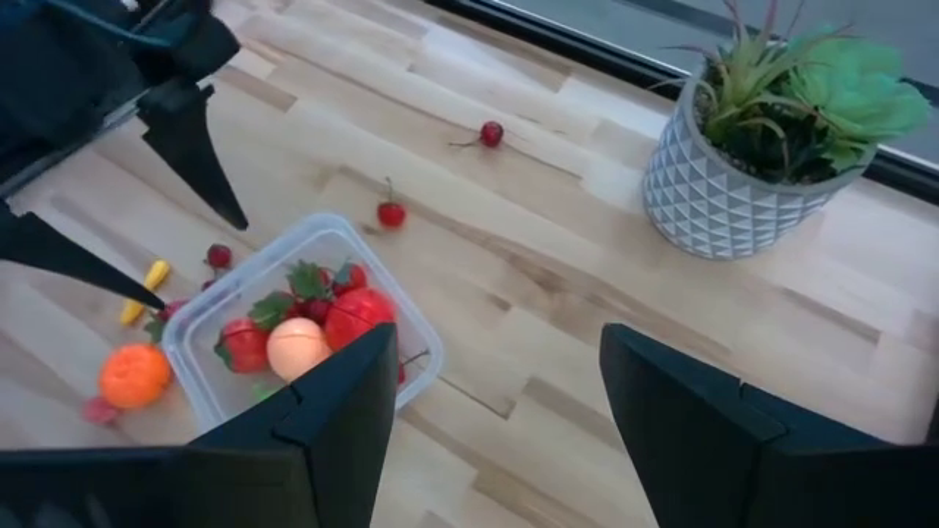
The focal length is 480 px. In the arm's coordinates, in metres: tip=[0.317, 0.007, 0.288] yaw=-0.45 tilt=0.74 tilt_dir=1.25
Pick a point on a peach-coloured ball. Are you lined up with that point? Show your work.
Peach-coloured ball: at (298, 349)
Going straight down, the gripper lands at: (523, 419)
Gap right in the picture ≈ -0.168 m
Gap up in the picture ≈ 0.048 m
Picture right, in the arm's axes = (cos(yaw), sin(yaw)) = (cos(-0.45), sin(-0.45)) = (0.900, -0.435)
Picture up, in the arm's axes = (-sin(yaw), cos(yaw)) = (0.435, 0.900)
Move = gap right × picture right + gap up × picture up = -0.168 × (0.900, -0.435) + 0.048 × (0.435, 0.900) = (-0.130, 0.116) m
New position = tip + move = (0.317, 0.007) + (-0.130, 0.116) = (0.187, 0.123) m
Length of the move = √((-0.130)² + 0.116²) = 0.174 m
Lined up (within 0.02 m)? 0.174 ≥ 0.02, so no
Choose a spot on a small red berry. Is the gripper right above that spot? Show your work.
Small red berry: at (220, 251)
Going straight down, the gripper lands at: (523, 419)
Gap right in the picture ≈ -0.275 m
Gap up in the picture ≈ 0.148 m
Picture right, in the arm's axes = (cos(yaw), sin(yaw)) = (cos(-0.45), sin(-0.45)) = (0.900, -0.435)
Picture up, in the arm's axes = (-sin(yaw), cos(yaw)) = (0.435, 0.900)
Move = gap right × picture right + gap up × picture up = -0.275 × (0.900, -0.435) + 0.148 × (0.435, 0.900) = (-0.183, 0.253) m
New position = tip + move = (0.317, 0.007) + (-0.183, 0.253) = (0.134, 0.260) m
Length of the move = √((-0.183)² + 0.253²) = 0.312 m
Lined up (within 0.02 m)? 0.312 ≥ 0.02, so no
